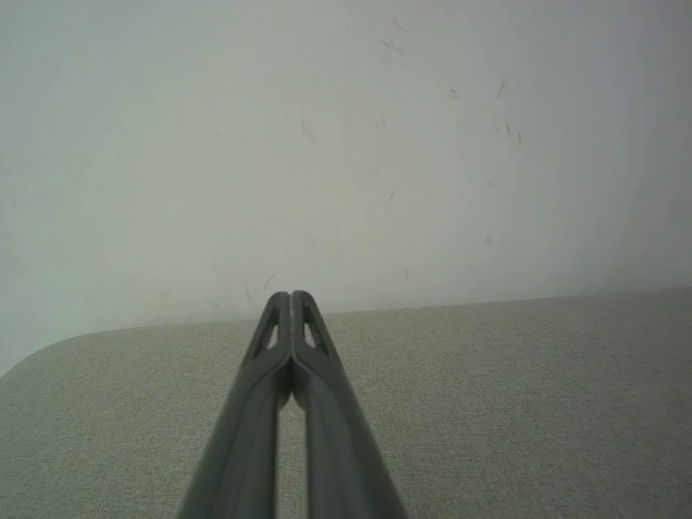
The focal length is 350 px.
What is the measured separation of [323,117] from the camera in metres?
0.47

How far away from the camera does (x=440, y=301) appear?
0.64 m

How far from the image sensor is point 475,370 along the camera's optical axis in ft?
1.10

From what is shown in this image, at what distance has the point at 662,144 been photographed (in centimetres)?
55.2

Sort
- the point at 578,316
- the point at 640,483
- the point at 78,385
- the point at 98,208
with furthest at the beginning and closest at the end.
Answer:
the point at 98,208 > the point at 578,316 > the point at 78,385 > the point at 640,483

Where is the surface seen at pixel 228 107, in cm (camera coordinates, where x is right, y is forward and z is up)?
(-15.7, 45.0, 20.4)

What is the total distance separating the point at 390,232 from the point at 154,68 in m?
0.40

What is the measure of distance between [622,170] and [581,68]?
17.4 centimetres

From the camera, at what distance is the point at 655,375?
312 mm

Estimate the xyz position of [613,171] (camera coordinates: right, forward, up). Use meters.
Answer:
(0.400, 0.562, 0.133)

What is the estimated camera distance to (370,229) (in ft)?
1.83

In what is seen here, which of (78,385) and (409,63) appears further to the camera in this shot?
(409,63)

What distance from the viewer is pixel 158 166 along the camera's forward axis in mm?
470

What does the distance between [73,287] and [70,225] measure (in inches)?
4.62

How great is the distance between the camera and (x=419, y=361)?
0.35m

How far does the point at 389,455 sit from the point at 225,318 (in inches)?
16.89

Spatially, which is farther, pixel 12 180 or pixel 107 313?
pixel 107 313

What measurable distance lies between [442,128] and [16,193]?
62.8 cm

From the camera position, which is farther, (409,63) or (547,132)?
(547,132)

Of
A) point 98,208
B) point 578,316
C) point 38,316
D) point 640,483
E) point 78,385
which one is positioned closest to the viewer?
point 640,483

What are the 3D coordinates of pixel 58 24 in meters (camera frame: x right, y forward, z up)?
(-0.358, 0.380, 0.296)

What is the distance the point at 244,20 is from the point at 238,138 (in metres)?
0.14

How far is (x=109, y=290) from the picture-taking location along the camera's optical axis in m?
0.56
